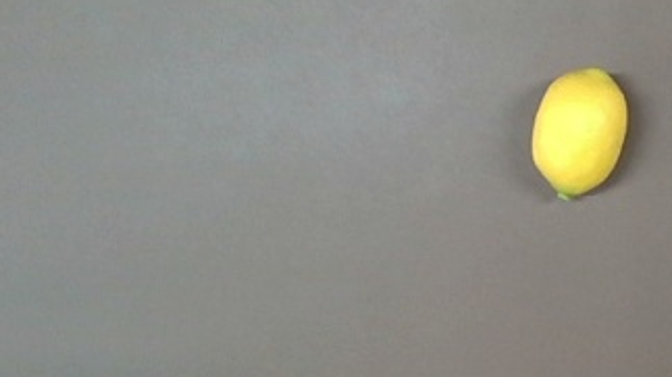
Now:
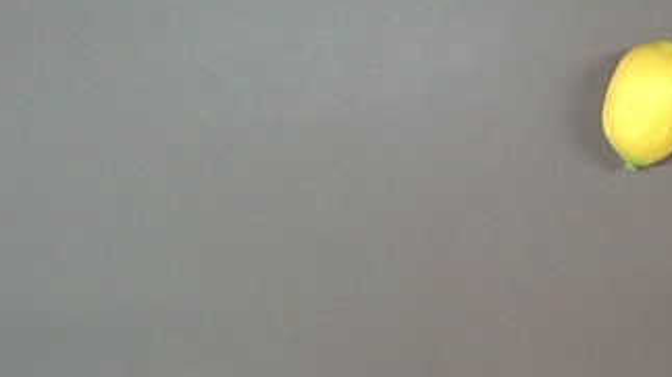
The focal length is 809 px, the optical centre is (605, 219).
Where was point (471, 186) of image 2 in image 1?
[405, 221]
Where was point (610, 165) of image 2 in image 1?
[543, 195]
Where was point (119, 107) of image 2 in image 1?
[49, 151]
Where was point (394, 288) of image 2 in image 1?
[330, 327]
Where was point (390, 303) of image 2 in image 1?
[327, 342]
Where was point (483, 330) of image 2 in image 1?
[423, 367]
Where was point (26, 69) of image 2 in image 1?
out of view
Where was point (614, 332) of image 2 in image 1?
[556, 365]
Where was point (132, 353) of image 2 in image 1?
out of view
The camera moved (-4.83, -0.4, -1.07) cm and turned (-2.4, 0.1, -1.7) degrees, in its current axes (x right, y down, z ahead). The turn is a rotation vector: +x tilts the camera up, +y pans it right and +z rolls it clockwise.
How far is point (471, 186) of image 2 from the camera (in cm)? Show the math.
Match in image 1: (405, 221)
Lens distortion: small
With the camera's turn undone = (405, 221) rotated by (2.4, -0.1, 1.7) degrees = (404, 181)
Disparity in x = 404 − 471 = -67 px
Pixels from centre = 404 − 605 = -201 px
Depth = (focal length × move right − pixels from centre × move ahead) ÷ disparity = (809 × (-4.83) − (-201) × (-1.07)) ÷ (-67) = (-3907.47 − 215.07) ÷ (-67) = -4122.54 ÷ (-67) = 61.5 cm
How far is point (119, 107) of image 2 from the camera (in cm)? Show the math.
Match in image 1: (49, 151)
Lens distortion: too large to triangulate
Estimated depth ≈ 61.1 cm
